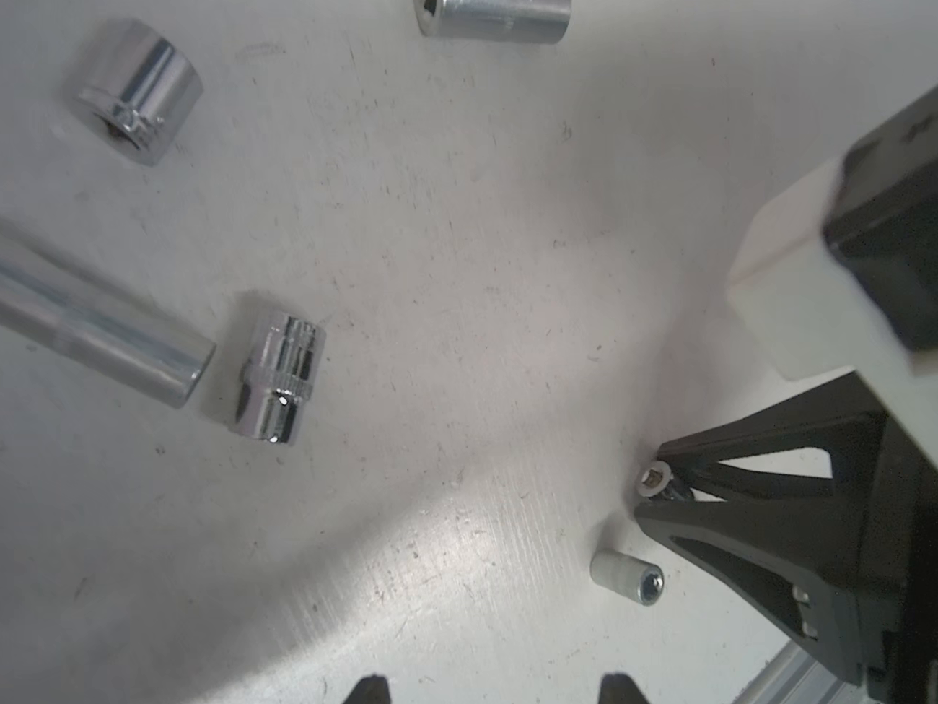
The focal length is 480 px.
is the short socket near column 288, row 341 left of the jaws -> yes
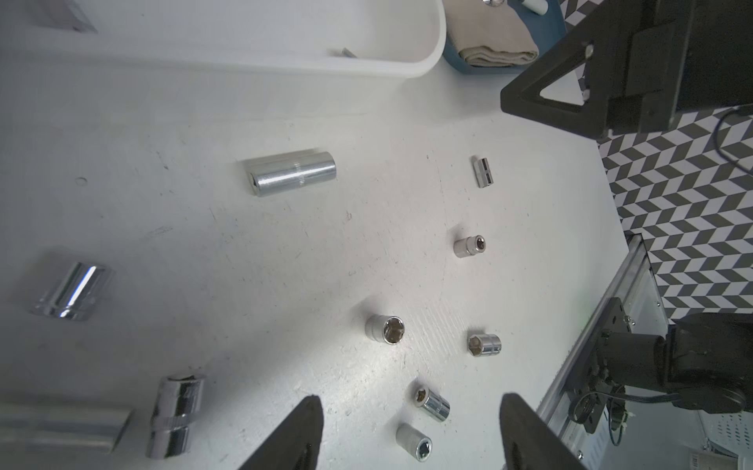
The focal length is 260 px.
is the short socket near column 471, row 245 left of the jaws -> no
